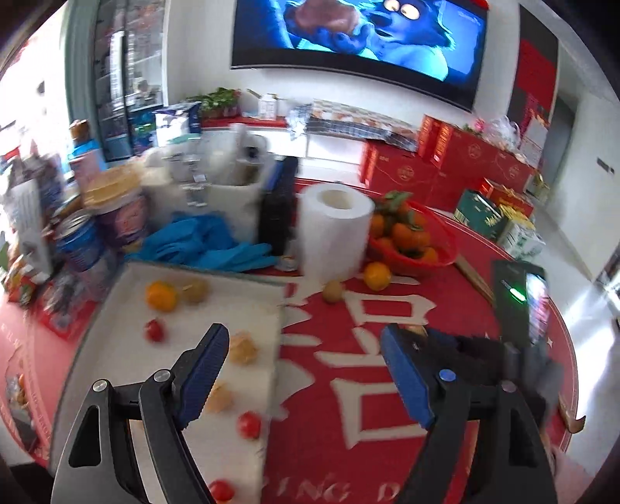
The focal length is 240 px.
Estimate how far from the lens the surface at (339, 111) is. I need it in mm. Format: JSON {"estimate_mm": 1325}
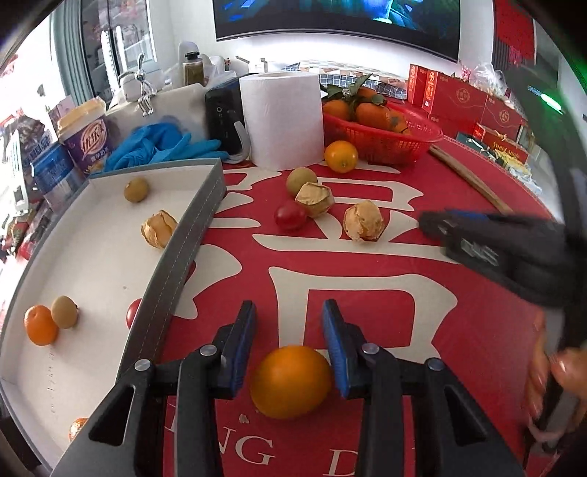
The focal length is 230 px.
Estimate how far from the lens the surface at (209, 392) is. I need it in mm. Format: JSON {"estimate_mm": 58}
